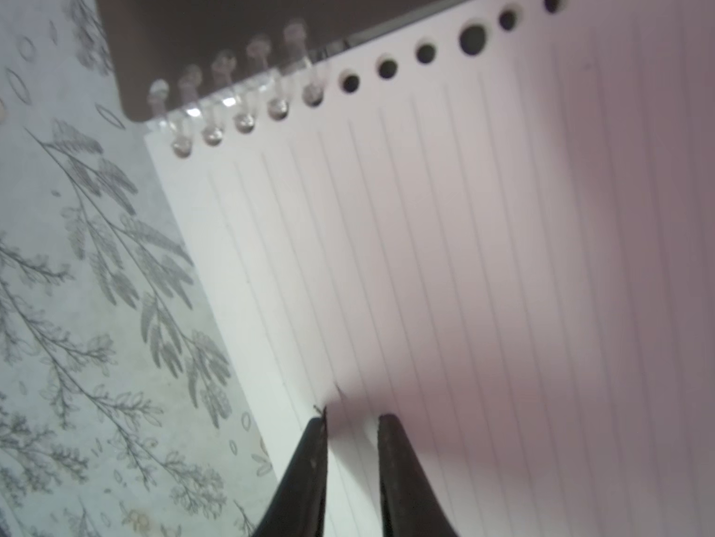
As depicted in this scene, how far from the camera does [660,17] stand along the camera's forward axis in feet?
0.215

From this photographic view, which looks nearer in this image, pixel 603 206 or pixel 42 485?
pixel 603 206

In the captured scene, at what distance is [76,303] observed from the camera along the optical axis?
0.339 feet

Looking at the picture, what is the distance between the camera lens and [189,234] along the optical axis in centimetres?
9.1

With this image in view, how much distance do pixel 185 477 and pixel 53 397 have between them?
0.055m

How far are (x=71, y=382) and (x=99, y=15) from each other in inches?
4.30

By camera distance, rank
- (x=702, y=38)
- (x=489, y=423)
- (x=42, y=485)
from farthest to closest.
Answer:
1. (x=42, y=485)
2. (x=489, y=423)
3. (x=702, y=38)

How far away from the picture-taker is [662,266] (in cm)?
8.0

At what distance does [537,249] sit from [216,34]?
0.094 m

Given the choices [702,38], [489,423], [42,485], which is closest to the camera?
[702,38]

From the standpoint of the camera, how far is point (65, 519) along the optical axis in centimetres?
13.1

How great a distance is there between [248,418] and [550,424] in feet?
0.312

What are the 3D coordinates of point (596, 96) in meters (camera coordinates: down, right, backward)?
(-0.036, 0.054, -0.071)

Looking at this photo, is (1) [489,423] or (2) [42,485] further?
(2) [42,485]

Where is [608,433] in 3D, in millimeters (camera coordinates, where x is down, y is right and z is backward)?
(44, 73, -94)

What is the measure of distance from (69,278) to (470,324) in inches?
4.98

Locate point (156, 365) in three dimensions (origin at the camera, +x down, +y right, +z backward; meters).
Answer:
(0.031, -0.068, -0.106)

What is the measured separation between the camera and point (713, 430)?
9.1 centimetres

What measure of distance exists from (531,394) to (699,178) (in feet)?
0.206

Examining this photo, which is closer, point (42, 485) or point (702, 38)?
point (702, 38)

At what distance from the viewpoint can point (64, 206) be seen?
0.313ft

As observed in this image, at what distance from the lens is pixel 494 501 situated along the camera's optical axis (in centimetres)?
10.3

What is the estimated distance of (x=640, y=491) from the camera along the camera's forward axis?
0.326 feet
